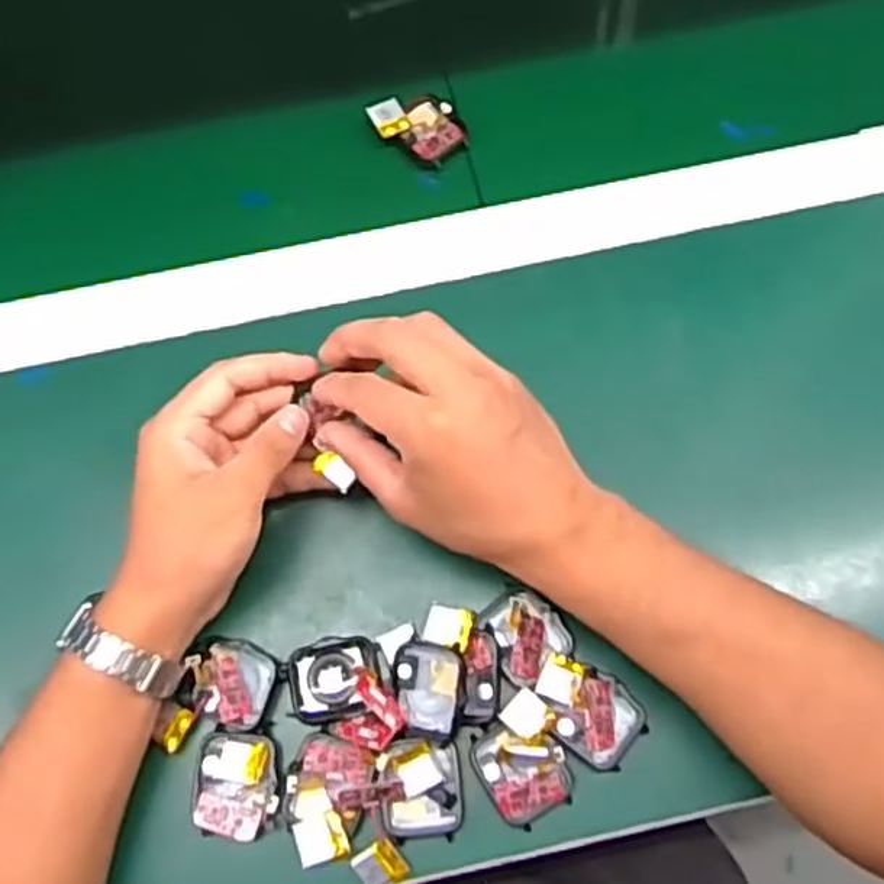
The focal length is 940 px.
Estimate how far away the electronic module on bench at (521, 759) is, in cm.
43.9
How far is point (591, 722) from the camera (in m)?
0.443
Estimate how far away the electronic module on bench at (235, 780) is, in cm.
44.3
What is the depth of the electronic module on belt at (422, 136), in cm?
55.7
